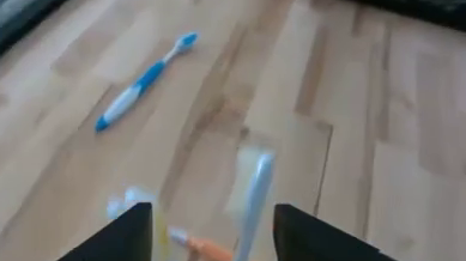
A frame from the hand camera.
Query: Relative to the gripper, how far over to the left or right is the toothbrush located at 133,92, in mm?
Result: left 57
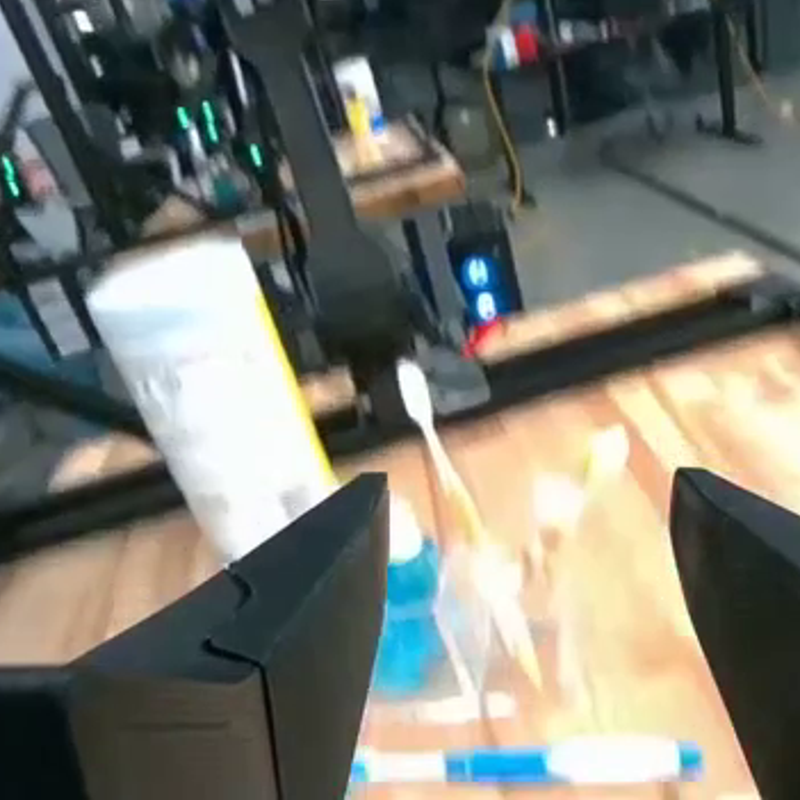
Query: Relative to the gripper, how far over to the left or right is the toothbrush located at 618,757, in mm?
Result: right 55
